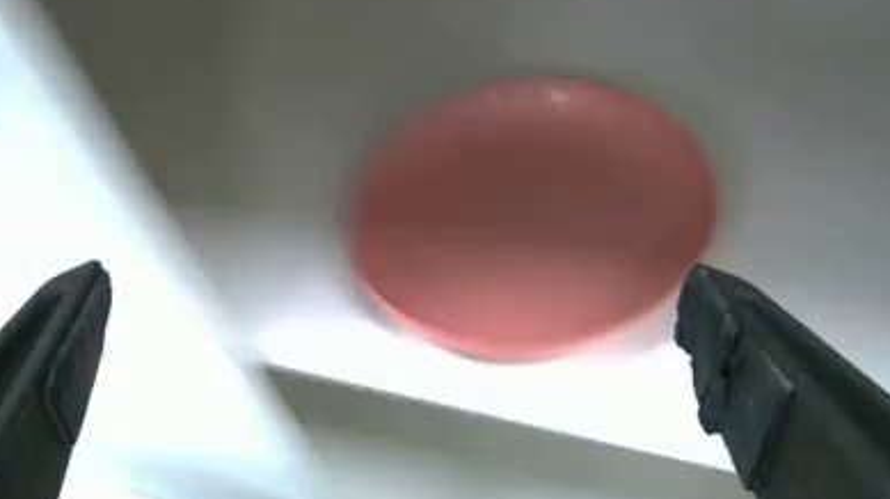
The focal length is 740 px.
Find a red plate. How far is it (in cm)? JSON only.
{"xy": [536, 211], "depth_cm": 33.8}
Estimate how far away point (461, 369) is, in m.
0.33
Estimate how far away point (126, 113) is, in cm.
51.0
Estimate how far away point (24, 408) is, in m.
0.09
